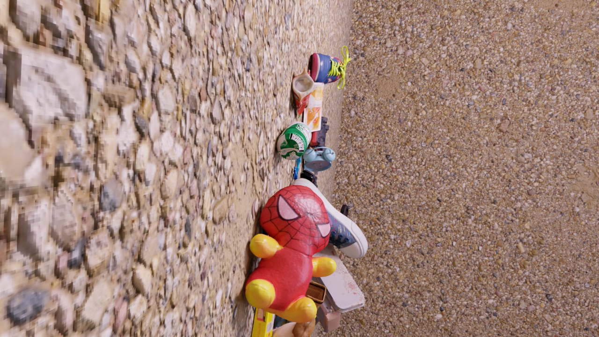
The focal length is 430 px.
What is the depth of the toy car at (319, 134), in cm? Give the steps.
Edge pixels: (323, 116), (316, 146)
Physical size ≈ 8.5 cm
Size in pixels = √((323 - 316)² + (146 - 116)²) = 31 px
Depth = focal length · physical size / size in pixels = 430 · 8.5 / 31 = 117.9 cm
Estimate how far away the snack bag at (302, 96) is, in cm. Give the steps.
Edge pixels: (294, 76), (301, 113)
Physical size ≈ 8.1 cm
Size in pixels = √((301 - 294)² + (113 - 76)²) = 38 px
Depth = focal length · physical size / size in pixels = 430 · 8.1 / 38 = 91.7 cm
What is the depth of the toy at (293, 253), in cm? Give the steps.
Edge pixels: (290, 185), (290, 321)
Physical size ≈ 21.7 cm
Size in pixels = 321 - 185 = 136 px
Depth = focal length · physical size / size in pixels = 430 · 21.7 / 136 = 68.6 cm
